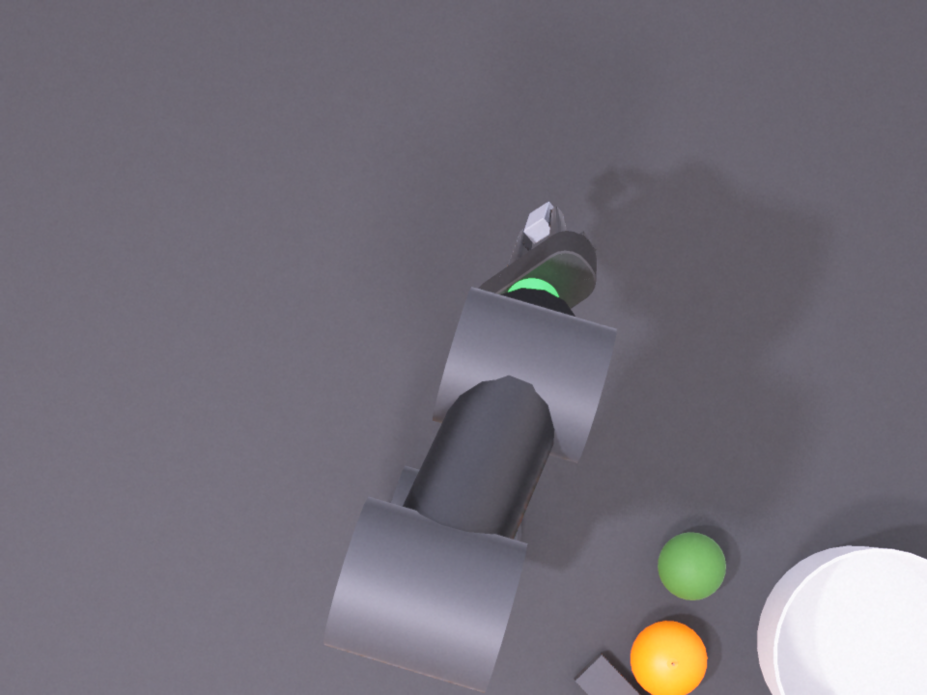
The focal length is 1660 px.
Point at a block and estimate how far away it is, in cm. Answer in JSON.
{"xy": [539, 223], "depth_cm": 149.1}
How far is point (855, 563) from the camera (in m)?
1.662
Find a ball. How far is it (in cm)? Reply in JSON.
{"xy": [691, 566], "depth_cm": 160.2}
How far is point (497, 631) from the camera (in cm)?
107.0
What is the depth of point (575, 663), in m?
1.663
